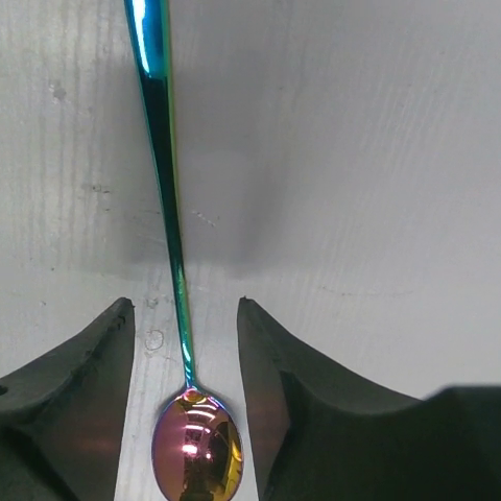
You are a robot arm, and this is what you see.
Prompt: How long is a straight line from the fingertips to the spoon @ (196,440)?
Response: The fingertips are 7.1 centimetres from the spoon @ (196,440).

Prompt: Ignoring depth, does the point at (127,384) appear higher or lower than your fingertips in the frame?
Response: In the frame, the point at (127,384) appears lower than the fingertips.

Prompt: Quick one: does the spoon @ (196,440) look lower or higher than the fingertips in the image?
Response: In the image, the spoon @ (196,440) appears lower than the fingertips.

